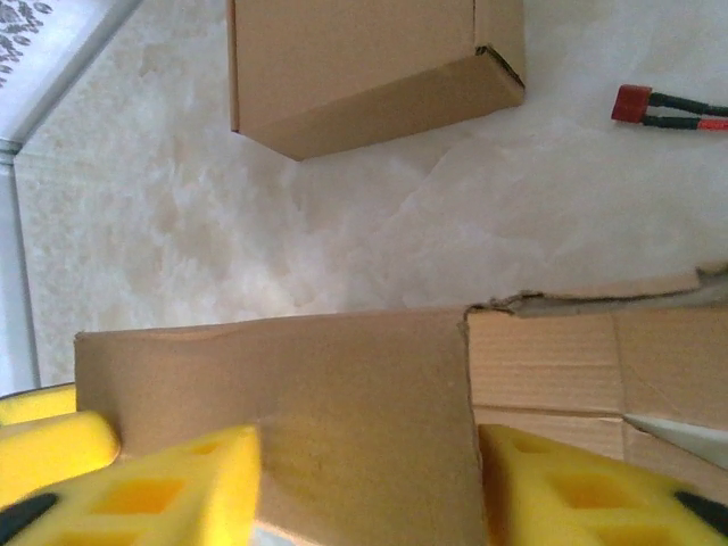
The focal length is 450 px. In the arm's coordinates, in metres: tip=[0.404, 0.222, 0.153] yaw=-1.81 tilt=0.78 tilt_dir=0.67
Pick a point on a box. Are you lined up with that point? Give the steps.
Box: pixel (332, 76)
Spot straight below the gripper: (367, 446)
Error right in the image ≈ -0.086 m
Error up in the image ≈ 0.131 m
Image right, in the arm's axes = (cos(yaw), sin(yaw)) = (cos(-1.81), sin(-1.81)) = (-0.237, -0.972)
Image up, in the arm's axes = (-sin(yaw), cos(yaw)) = (0.972, -0.237)
Move = error right × image right + error up × image up = -0.086 × (-0.237, -0.972) + 0.131 × (0.972, -0.237) = (0.148, 0.053) m
Target = tip + move = (0.404, 0.222) + (0.148, 0.053) = (0.552, 0.275) m
Length of the move = √(0.148² + 0.053²) = 0.157 m
Lined up (within 0.02 m)? 0.157 ≥ 0.02, so no
